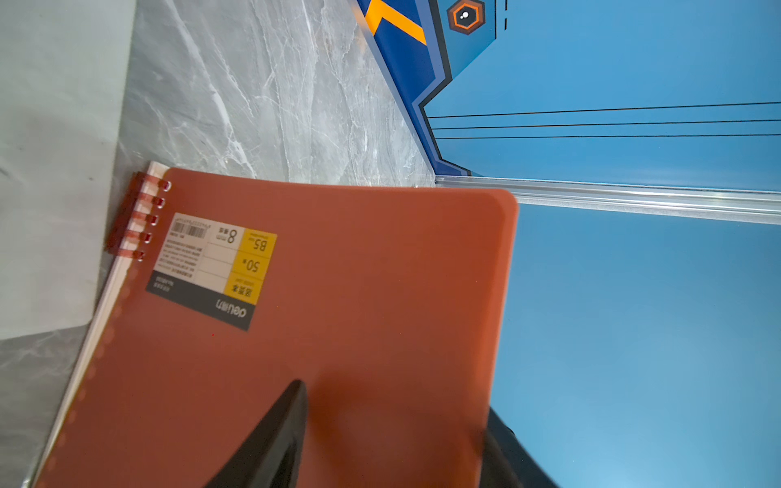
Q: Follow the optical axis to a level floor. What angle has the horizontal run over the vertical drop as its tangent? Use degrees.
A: 68 deg
